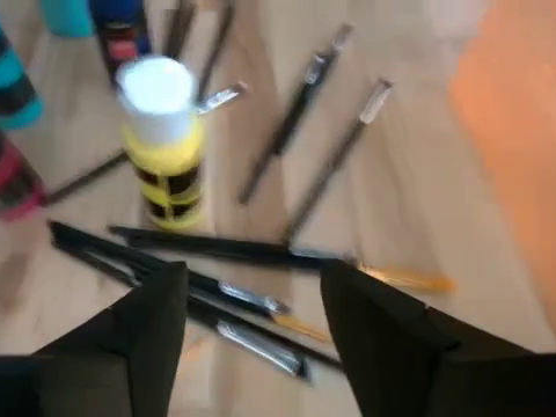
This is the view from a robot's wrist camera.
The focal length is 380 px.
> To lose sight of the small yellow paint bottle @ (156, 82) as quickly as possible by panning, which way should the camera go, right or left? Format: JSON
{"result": "right"}
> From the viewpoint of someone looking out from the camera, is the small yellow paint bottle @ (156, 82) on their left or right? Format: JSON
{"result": "left"}
